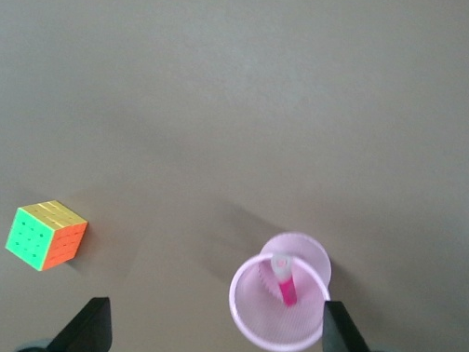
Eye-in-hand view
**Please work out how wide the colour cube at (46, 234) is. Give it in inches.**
About 3.4 in

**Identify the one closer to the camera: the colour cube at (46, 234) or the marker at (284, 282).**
The marker

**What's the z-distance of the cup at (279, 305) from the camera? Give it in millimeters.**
About 393 mm

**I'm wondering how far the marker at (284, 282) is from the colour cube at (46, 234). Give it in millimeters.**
About 293 mm

